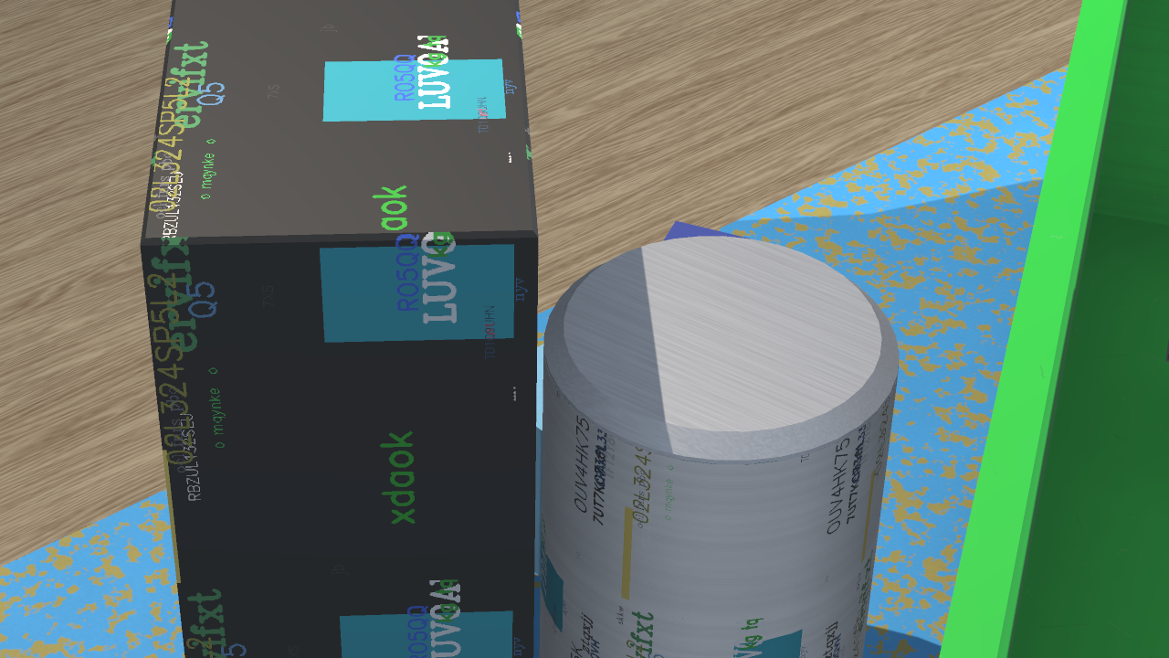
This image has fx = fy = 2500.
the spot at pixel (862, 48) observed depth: 2.09 metres
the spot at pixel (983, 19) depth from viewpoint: 2.13 metres
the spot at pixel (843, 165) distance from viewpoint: 1.95 metres
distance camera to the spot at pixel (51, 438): 1.68 metres
